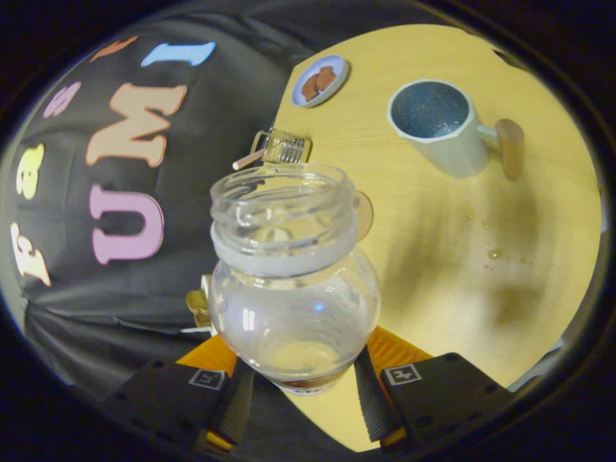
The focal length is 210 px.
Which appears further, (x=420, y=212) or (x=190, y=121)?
(x=190, y=121)

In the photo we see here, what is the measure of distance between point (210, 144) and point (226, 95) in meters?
0.215

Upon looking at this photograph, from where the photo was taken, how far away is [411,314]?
21.9cm

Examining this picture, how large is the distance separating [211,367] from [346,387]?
0.312m

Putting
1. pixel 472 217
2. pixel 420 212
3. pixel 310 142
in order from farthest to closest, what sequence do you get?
pixel 310 142 > pixel 420 212 > pixel 472 217

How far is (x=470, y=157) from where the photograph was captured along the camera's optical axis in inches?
4.94

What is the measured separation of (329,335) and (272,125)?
0.753m

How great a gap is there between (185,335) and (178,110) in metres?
0.907

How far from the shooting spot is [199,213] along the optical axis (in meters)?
0.629

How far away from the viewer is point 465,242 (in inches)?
7.00

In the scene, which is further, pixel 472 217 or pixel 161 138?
pixel 161 138

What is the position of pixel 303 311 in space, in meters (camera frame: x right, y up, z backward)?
(-0.001, -0.034, -0.073)

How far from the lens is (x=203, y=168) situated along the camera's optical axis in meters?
0.590

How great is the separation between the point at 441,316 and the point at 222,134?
0.753 metres

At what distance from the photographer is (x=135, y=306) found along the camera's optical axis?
0.542 metres

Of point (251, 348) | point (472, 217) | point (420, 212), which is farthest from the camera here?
point (420, 212)

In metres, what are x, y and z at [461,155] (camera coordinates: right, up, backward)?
(0.122, 0.070, -0.124)

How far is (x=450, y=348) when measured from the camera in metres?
0.165

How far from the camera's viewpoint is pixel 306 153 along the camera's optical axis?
40.6cm

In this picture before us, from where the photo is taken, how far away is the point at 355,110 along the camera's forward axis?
0.988 feet

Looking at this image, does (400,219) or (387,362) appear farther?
(400,219)

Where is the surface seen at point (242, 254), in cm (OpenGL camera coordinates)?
(-2.2, -0.9, -6.8)
